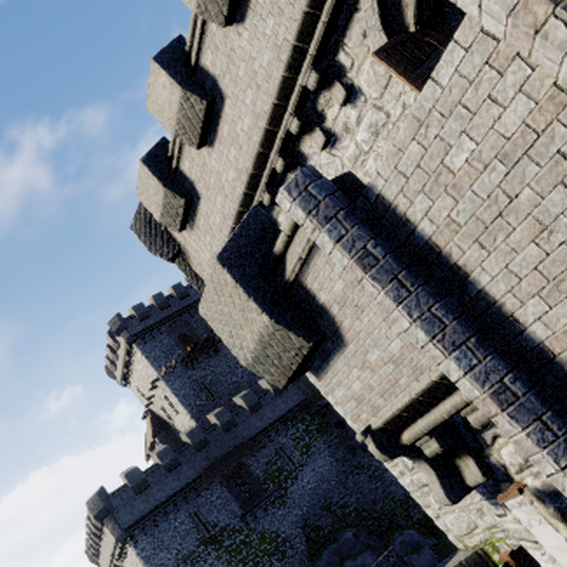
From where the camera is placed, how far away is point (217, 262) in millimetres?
7691

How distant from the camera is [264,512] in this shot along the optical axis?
42951 mm

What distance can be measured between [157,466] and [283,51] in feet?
124

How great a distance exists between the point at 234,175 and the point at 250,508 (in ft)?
116

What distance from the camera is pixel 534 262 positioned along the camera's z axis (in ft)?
18.4

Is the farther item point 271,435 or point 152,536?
point 271,435

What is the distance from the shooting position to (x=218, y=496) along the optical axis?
42.7 metres

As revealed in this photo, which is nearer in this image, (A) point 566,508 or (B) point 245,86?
(A) point 566,508

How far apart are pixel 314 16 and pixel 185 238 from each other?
756 cm

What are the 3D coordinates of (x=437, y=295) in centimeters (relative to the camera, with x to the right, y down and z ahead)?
(158, 16, 623)

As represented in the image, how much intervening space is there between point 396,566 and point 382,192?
36.6 ft

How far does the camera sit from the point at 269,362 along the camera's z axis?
7994 millimetres

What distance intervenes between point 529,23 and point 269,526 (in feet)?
144

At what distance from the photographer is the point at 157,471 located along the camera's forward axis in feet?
138

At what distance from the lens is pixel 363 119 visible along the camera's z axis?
419 inches

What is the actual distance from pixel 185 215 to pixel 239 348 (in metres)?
7.91

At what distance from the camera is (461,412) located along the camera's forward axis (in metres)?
6.52

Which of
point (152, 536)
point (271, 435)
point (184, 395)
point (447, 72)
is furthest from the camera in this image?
point (184, 395)

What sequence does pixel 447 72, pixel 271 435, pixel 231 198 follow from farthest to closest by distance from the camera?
pixel 271 435 → pixel 231 198 → pixel 447 72

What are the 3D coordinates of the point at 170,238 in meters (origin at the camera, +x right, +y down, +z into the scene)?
(-3.47, -1.32, 16.60)

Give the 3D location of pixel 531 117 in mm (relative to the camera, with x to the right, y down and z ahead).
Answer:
(1995, -1338, 5124)

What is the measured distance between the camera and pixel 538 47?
4419 millimetres

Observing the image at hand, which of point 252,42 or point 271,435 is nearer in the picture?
point 252,42
